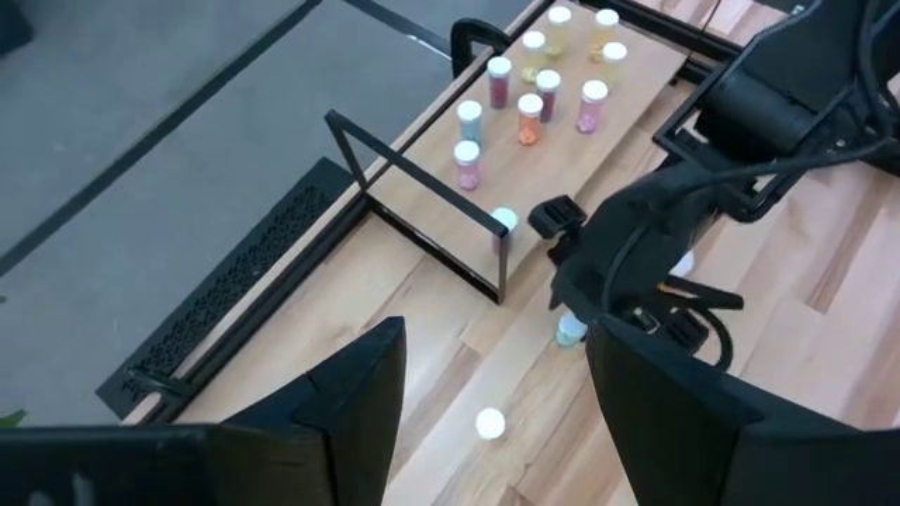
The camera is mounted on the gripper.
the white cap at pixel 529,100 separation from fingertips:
0.435 m
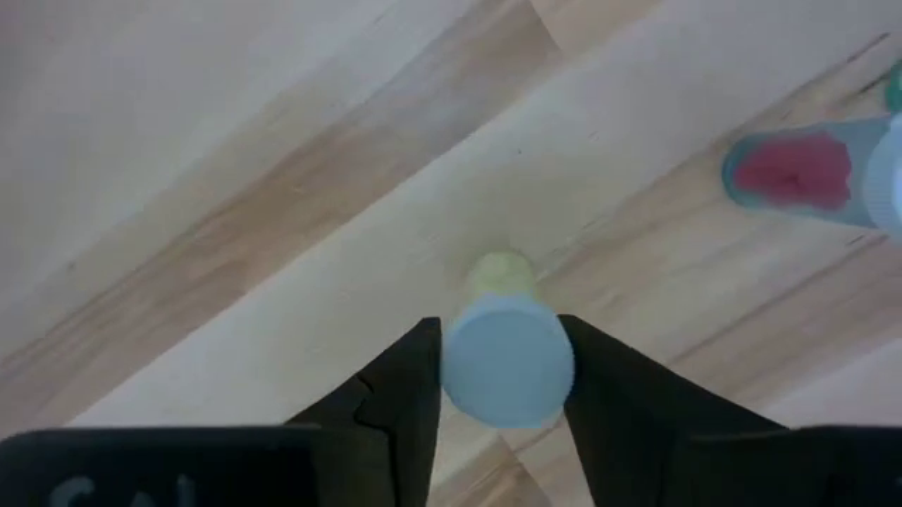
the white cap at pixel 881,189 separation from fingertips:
0.079 m
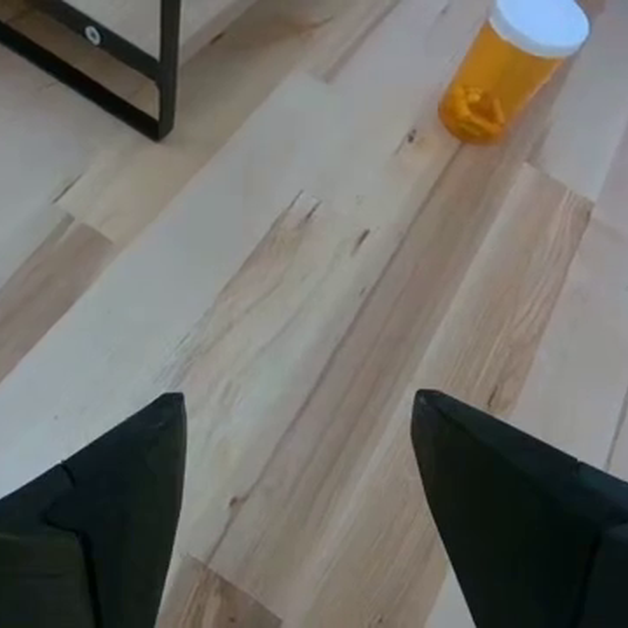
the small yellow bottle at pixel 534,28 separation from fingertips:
0.236 m
